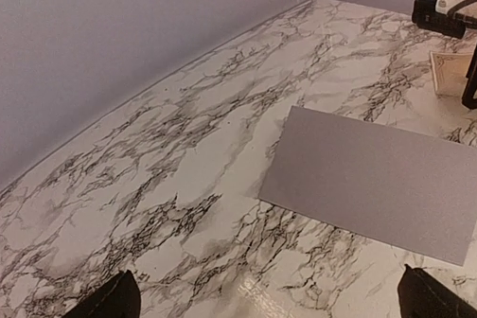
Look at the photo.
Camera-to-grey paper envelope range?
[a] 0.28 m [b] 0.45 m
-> a
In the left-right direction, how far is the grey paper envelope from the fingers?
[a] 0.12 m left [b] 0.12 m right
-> b
